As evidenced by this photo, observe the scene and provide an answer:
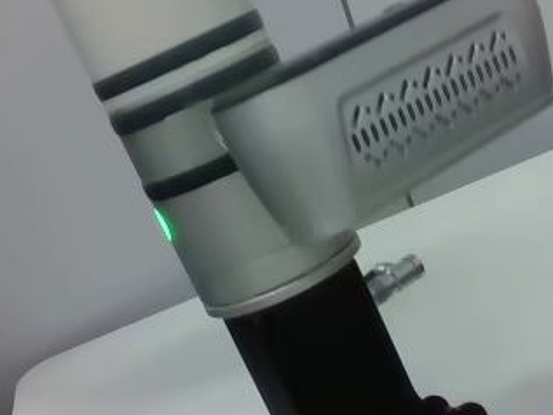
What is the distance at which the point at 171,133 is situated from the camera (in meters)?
0.322

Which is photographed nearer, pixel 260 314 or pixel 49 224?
pixel 260 314

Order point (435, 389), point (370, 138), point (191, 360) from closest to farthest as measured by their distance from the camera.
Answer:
point (370, 138)
point (435, 389)
point (191, 360)

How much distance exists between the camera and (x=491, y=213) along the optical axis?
72.9 centimetres

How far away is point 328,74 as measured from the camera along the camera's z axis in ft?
0.989

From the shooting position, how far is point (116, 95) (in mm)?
325

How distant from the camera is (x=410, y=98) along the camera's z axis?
31.0 centimetres

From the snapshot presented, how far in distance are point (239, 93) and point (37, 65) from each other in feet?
1.527

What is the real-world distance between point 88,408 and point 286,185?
41.6 cm

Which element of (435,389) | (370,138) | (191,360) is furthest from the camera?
(191,360)

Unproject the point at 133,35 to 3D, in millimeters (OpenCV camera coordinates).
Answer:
(-42, -51, 317)

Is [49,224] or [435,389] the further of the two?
[49,224]

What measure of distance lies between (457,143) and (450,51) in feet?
0.091

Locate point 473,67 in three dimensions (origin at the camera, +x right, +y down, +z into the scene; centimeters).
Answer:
(5.9, -4.2, 31.7)

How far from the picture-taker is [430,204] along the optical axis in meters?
0.786

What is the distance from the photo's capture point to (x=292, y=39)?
30.90 inches

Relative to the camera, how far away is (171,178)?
0.326 m

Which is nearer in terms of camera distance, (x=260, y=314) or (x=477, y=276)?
(x=260, y=314)

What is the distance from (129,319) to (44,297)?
6.4 centimetres

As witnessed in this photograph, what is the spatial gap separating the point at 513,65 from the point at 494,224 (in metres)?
0.400

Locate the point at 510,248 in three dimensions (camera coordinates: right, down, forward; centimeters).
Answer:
(15.0, 2.6, 67.1)

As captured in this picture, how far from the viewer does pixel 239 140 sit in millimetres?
310

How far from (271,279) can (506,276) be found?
34.3cm
